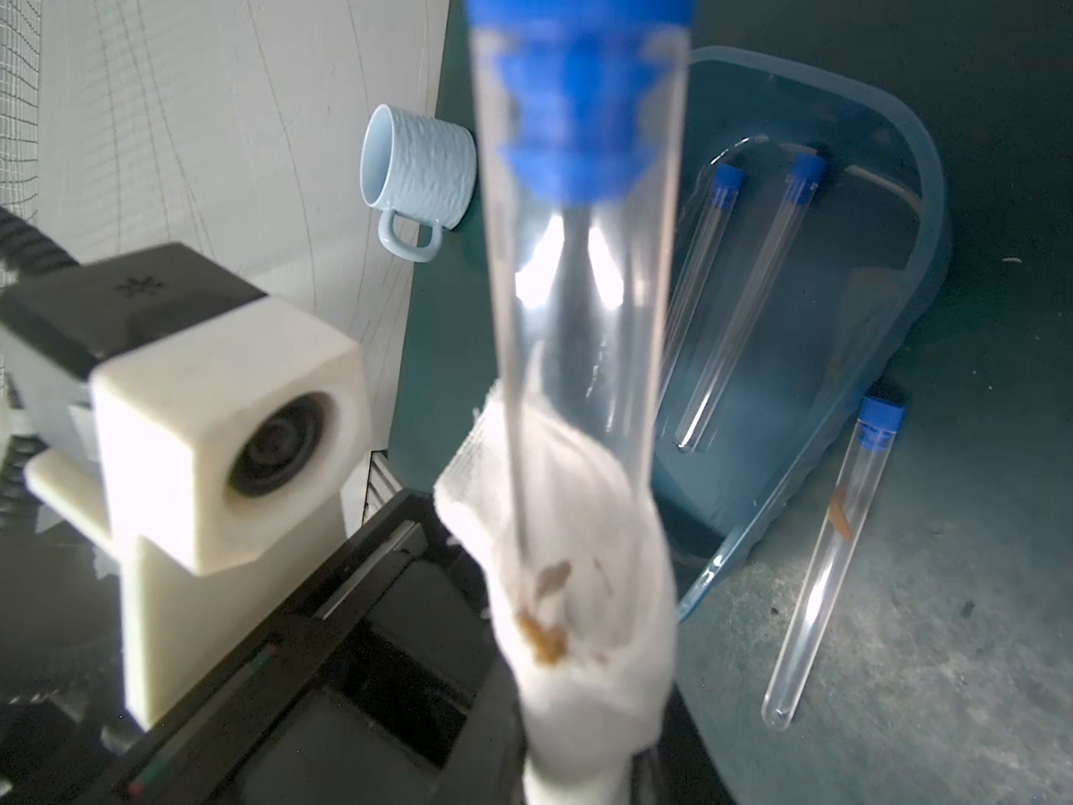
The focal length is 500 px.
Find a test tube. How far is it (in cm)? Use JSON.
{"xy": [880, 418], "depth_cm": 21.5}
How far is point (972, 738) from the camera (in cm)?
19.1
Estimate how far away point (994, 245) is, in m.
0.196
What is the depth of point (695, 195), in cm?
29.7
